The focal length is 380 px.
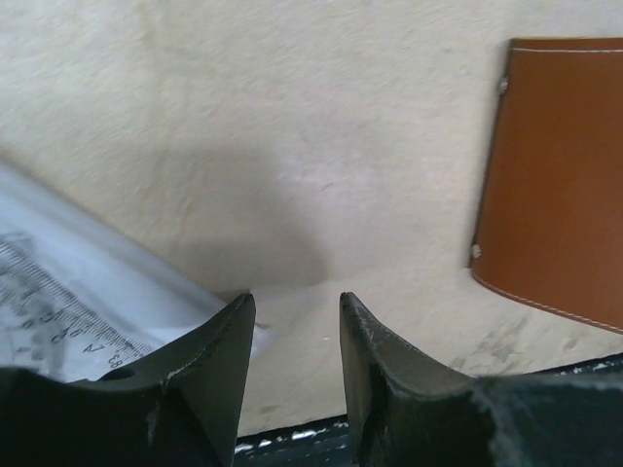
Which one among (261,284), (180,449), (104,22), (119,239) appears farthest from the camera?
(261,284)

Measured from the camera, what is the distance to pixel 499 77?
0.140 m

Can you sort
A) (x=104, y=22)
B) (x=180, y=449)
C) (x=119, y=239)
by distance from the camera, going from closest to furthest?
(x=180, y=449) < (x=104, y=22) < (x=119, y=239)

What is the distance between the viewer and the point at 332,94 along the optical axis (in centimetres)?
12.2

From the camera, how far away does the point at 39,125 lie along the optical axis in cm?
9.9

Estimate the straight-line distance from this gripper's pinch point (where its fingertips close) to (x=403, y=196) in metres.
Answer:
0.060

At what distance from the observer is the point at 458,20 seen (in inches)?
4.87

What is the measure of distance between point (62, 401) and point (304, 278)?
0.390ft

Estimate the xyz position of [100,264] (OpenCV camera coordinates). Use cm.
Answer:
(-7.1, 0.9, 12.3)

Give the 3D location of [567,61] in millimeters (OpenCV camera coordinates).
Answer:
(83, -58, 124)

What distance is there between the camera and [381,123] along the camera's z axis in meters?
0.133

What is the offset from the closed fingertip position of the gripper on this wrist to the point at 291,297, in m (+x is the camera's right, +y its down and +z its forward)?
(-0.002, 0.000, 0.010)

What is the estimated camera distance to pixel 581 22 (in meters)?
0.140

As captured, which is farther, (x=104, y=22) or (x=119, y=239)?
(x=119, y=239)

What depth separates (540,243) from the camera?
0.147 metres

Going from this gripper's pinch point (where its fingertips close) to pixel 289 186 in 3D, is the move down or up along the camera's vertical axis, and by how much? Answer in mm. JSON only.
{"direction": "up", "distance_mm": 42}

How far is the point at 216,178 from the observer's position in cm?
12.3

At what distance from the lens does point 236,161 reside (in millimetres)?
122

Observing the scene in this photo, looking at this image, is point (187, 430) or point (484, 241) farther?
point (484, 241)

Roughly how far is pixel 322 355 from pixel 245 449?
6.9 cm

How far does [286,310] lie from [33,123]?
10.7 cm

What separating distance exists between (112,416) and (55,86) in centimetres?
9.0

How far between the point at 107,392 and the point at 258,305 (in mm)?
112

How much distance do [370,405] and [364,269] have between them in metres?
0.095

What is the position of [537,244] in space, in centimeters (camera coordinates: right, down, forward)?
(8.7, 0.3, 14.8)

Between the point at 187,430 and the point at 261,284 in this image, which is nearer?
the point at 187,430

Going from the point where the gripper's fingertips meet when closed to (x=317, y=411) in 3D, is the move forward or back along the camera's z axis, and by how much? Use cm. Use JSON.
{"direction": "forward", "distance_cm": 5.8}
